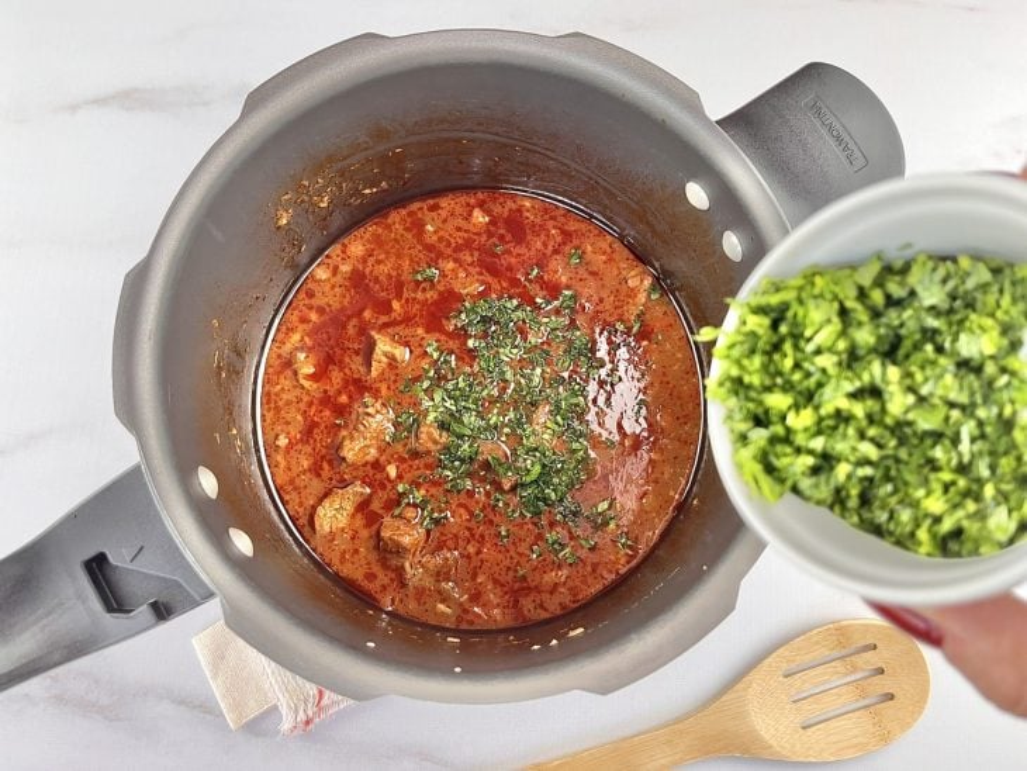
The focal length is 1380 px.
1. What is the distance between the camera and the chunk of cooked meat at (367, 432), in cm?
The chunk of cooked meat at (367, 432) sits about 56 centimeters away.
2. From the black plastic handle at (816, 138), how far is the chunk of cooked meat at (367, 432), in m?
My estimate is 0.21 meters.
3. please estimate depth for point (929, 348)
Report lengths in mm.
That's 406 millimeters.
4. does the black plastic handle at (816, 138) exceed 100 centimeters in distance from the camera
nope
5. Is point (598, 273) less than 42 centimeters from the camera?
nope
